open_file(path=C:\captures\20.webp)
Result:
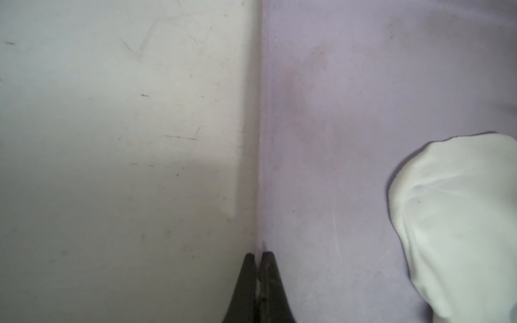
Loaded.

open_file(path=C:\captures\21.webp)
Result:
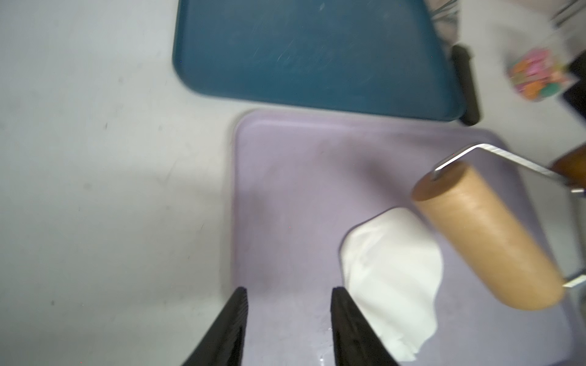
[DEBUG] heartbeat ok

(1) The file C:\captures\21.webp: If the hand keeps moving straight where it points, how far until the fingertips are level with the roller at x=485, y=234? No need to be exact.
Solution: 4 cm
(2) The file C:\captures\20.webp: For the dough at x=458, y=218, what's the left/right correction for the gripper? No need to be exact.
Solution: Right: 13 cm
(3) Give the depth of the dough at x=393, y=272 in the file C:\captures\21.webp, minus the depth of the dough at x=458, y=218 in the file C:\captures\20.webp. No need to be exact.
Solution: 8 cm
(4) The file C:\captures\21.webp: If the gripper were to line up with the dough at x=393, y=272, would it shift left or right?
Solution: Right
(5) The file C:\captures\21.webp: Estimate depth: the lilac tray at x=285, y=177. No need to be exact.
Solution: 20 cm
